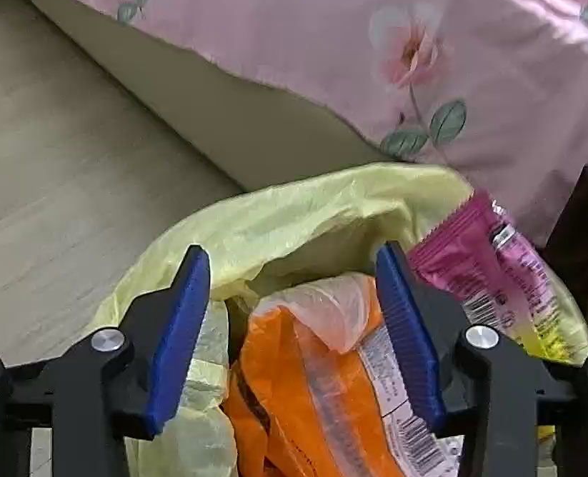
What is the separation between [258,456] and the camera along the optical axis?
0.457 ft

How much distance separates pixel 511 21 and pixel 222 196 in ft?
1.92

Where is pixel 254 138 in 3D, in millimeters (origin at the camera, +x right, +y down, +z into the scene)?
(-65, -164, 704)

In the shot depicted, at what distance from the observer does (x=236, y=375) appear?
0.483ft

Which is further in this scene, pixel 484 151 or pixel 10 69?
pixel 10 69

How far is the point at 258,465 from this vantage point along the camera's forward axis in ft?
0.45

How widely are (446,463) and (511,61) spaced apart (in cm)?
41.8

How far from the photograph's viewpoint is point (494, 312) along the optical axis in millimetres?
192

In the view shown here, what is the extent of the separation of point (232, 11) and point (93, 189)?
40.8cm

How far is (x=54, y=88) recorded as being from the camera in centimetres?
84.3

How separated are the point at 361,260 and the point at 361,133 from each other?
1.290 feet

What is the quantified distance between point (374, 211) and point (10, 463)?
0.17 metres

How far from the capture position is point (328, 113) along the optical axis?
59.7 centimetres

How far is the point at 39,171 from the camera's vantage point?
0.72m

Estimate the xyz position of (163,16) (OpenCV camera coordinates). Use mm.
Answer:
(-231, -380, 669)

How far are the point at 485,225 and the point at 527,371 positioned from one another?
5.57 inches

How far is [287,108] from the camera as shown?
0.63 metres

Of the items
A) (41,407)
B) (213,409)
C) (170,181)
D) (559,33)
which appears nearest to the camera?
(41,407)

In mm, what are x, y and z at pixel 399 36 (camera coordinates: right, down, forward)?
(128, -239, 476)

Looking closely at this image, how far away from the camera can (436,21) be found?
44.0 centimetres

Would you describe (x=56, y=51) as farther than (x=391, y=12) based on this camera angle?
Yes

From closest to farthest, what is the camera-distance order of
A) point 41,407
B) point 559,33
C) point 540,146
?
point 41,407 < point 559,33 < point 540,146
